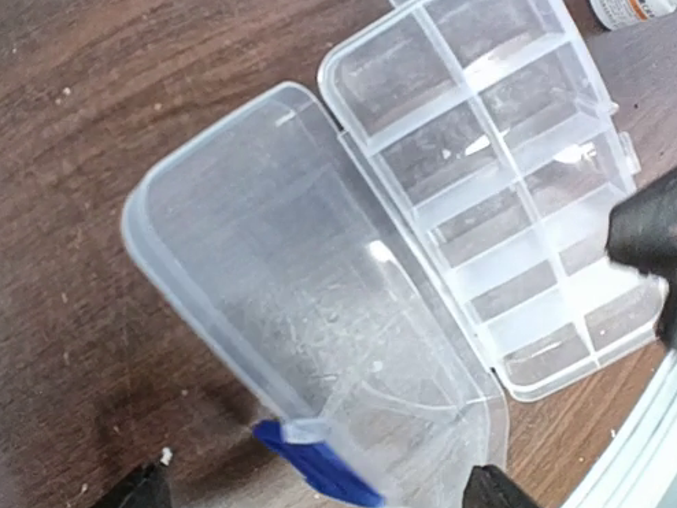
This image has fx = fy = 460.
Looking at this photo, what's the depth of the spot at pixel (579, 51)?
(A) 370 millimeters (B) 95 millimeters (C) 149 millimeters (D) 235 millimeters
B
which one is more distant the spot at pixel (4, 297) or the spot at pixel (210, 134)
(A) the spot at pixel (210, 134) (B) the spot at pixel (4, 297)
A
How far does the spot at pixel (620, 121) lie from the point of view of this shot?
(A) 203 millimeters (B) 466 millimeters (C) 307 millimeters
A
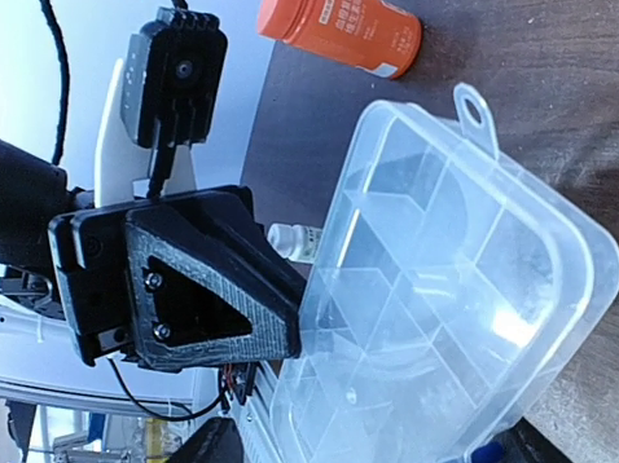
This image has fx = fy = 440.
Looking at this photo, what's the depth of the spot at pixel (150, 204)?
(A) 166 millimeters (B) 422 millimeters (C) 265 millimeters
A
which one is more distant the spot at pixel (9, 298) or the spot at pixel (402, 462)
(A) the spot at pixel (402, 462) (B) the spot at pixel (9, 298)
B
How far does the spot at pixel (543, 23) lie from the point of view of this shot?
(A) 126 millimeters (B) 181 millimeters
B
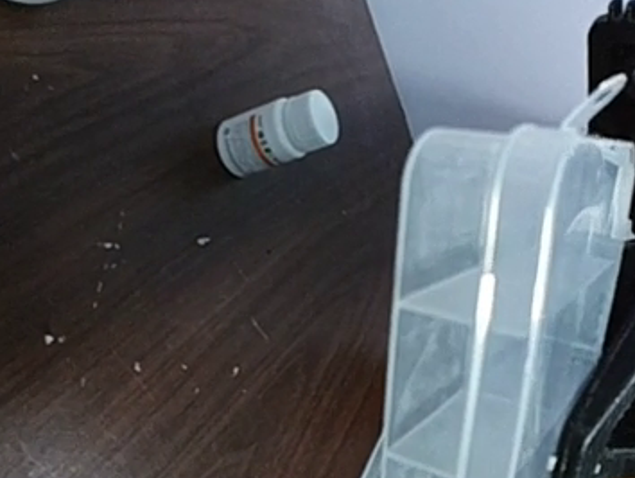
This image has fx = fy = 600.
Looking at this photo, what's the depth of the spot at pixel (192, 297)?
(A) 478 millimeters (B) 276 millimeters
B
which one is more distant the spot at pixel (268, 214) or the spot at pixel (433, 166)
(A) the spot at pixel (433, 166) (B) the spot at pixel (268, 214)
B
How far does the spot at pixel (323, 344) lie from the point of view of this shot?
(A) 367 millimeters (B) 184 millimeters
A
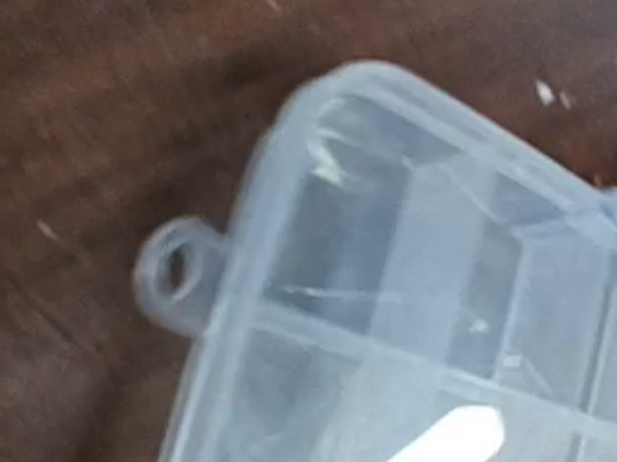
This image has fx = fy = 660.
Looking at this photo, what's the depth of the spot at pixel (232, 222)?
(A) 62 millimeters (B) 189 millimeters (C) 90 millimeters (D) 130 millimeters
C
How far does the spot at pixel (63, 228) lie from the point of view of this shot?
(A) 132 millimeters (B) 80 millimeters
B
